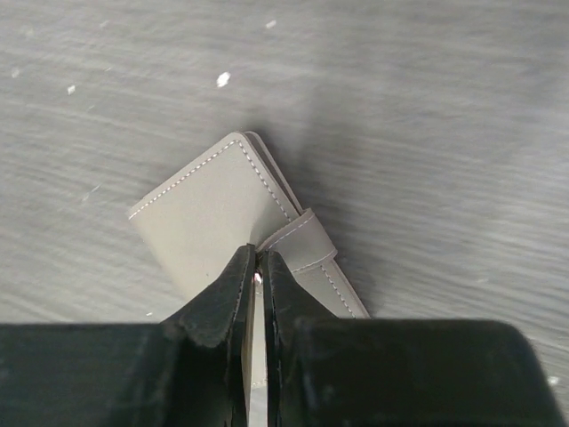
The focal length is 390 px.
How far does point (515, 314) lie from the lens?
6.27 inches

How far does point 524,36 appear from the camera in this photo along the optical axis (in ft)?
0.42

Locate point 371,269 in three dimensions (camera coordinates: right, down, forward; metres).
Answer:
(0.038, 0.025, 0.170)

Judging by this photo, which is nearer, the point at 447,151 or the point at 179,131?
the point at 447,151

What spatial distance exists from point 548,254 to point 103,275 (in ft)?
0.70

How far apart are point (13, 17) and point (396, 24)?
176 mm

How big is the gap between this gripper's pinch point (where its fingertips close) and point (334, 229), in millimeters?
39

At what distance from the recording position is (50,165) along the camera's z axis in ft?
0.66

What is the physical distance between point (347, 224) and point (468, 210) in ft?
0.15

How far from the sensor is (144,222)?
0.17 m

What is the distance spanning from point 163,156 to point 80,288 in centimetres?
10.7

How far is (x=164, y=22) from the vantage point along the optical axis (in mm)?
159

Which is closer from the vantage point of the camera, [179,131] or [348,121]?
[348,121]

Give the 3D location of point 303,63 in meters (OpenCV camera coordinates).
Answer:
(0.007, -0.058, 0.150)

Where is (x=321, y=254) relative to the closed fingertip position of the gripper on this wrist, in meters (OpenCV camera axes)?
(0.025, -0.001, 0.005)

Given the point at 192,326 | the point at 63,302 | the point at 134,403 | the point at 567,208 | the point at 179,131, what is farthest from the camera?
the point at 63,302

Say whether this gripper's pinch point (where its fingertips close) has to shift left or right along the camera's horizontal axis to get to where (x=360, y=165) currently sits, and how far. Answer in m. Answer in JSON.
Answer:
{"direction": "right", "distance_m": 0.041}

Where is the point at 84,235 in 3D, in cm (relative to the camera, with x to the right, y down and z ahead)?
(-11.2, 1.2, 20.9)

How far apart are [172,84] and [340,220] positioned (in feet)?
0.31

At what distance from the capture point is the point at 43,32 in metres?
0.17

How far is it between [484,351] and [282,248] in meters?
0.12

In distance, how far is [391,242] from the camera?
0.536 ft

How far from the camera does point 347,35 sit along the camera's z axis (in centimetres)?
14.3

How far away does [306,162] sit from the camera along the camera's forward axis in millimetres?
162

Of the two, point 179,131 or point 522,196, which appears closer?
point 522,196

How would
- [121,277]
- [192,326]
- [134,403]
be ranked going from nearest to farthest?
[134,403] → [192,326] → [121,277]

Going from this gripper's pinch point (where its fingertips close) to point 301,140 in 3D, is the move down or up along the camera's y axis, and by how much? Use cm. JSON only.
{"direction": "up", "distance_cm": 4.8}
